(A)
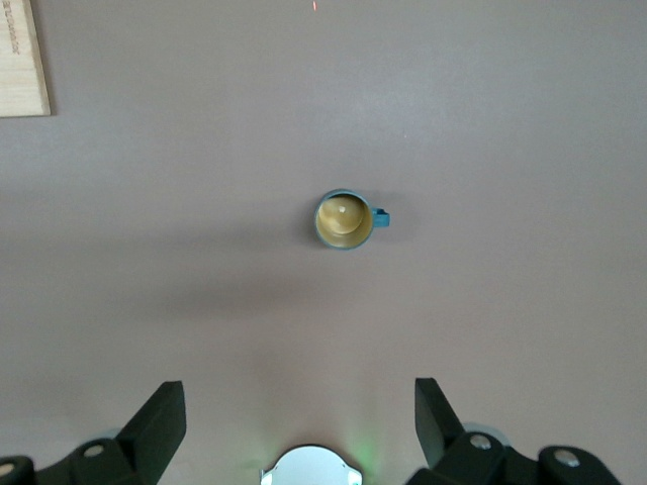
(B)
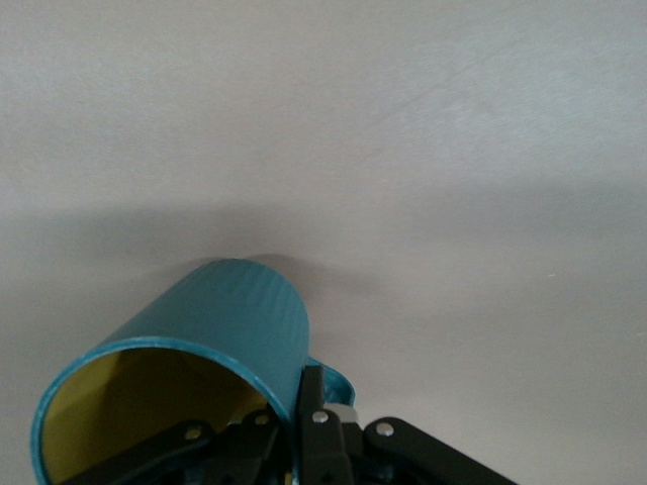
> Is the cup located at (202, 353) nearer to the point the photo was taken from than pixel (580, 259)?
Yep.
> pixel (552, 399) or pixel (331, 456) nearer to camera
Pixel (331, 456).
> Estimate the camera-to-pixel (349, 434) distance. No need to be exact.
Around 0.12m.
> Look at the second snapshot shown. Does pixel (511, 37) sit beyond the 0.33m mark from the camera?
Nope.
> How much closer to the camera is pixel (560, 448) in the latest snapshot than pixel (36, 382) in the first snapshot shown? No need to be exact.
0.47m.
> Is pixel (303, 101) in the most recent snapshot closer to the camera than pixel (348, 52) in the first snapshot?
Yep.
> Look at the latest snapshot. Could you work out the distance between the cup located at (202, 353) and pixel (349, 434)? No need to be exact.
Around 0.05m.
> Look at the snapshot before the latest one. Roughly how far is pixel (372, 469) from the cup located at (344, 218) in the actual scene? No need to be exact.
Around 0.49m.
